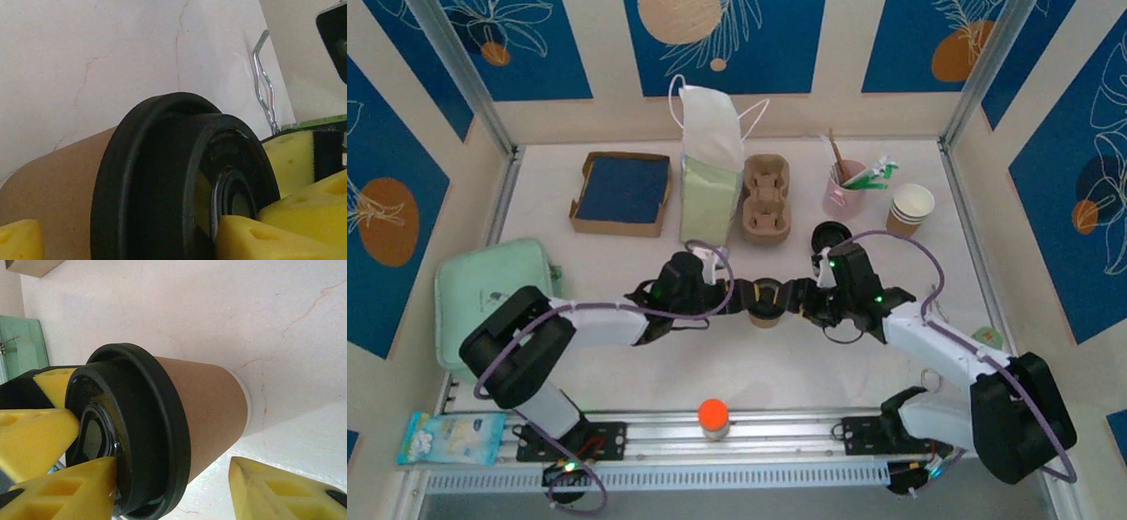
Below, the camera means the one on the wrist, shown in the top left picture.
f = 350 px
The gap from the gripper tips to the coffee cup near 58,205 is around 3 centimetres.
